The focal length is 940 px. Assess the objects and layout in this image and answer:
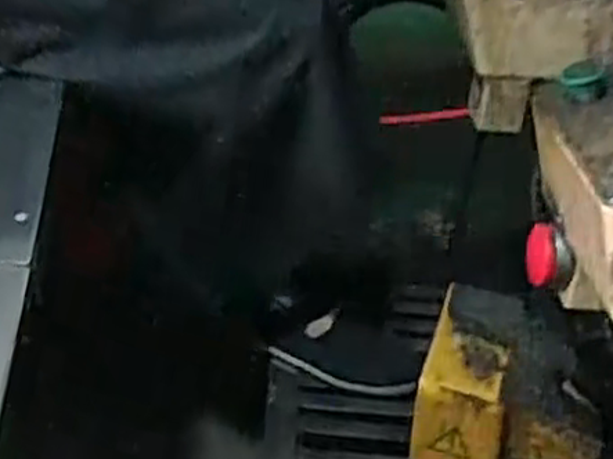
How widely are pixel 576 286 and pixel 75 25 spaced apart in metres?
0.626

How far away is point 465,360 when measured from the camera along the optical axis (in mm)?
1175

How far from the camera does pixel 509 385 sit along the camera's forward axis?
1.161 meters

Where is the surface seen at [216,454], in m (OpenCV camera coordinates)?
(-0.121, 0.301, 1.254)

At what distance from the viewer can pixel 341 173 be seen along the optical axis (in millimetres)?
1417

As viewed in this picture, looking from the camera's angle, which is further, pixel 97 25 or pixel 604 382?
pixel 604 382

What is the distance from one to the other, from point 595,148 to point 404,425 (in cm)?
55.8

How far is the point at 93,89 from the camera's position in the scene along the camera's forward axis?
47.67 inches

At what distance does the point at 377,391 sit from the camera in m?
1.333

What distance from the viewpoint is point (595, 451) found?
3.840 feet

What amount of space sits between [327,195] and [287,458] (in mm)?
422

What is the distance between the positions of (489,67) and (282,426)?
23.34 inches

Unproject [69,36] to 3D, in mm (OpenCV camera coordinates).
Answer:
(-280, -229, 1099)

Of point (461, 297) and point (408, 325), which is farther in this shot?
point (408, 325)

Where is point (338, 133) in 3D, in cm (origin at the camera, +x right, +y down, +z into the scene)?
(4.4, -13.5, 133.9)

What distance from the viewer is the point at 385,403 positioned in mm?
1326

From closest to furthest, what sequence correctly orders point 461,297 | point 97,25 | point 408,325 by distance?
point 97,25
point 461,297
point 408,325

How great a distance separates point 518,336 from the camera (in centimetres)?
126.4

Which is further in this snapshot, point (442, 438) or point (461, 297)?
point (461, 297)

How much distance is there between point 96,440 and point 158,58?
503 mm

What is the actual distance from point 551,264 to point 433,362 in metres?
0.227

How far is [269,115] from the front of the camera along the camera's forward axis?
131.1 cm

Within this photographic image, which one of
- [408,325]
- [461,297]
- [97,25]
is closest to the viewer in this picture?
[97,25]
